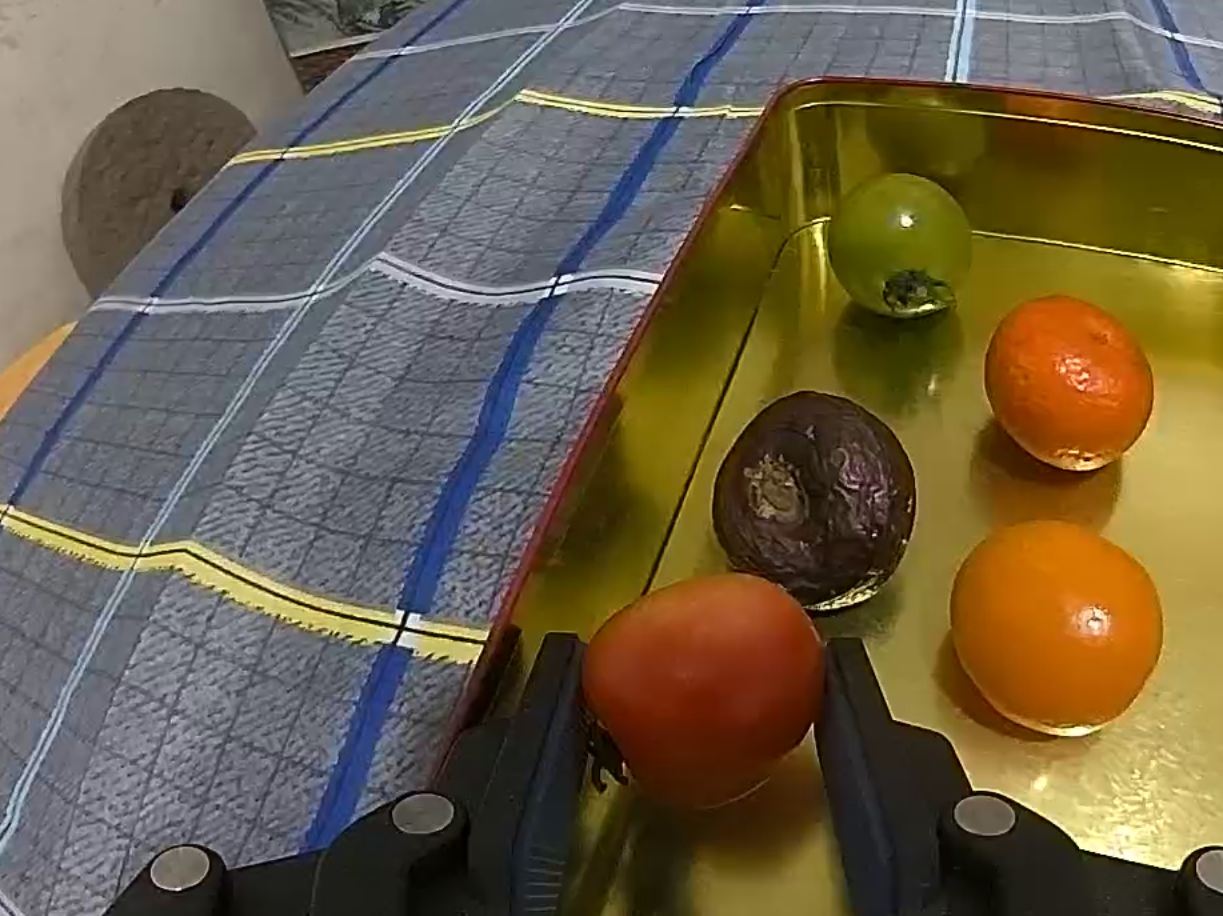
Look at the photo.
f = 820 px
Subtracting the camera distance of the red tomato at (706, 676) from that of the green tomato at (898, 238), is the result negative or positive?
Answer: positive
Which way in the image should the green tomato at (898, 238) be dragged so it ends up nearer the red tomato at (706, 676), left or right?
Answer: left
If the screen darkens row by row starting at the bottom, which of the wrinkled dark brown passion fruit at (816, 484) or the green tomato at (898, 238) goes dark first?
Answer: the wrinkled dark brown passion fruit
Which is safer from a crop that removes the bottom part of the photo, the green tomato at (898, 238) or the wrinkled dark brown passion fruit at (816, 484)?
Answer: the green tomato
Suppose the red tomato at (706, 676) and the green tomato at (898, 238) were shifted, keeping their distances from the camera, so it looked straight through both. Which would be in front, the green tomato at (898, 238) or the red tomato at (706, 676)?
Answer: the red tomato
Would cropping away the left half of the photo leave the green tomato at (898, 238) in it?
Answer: yes
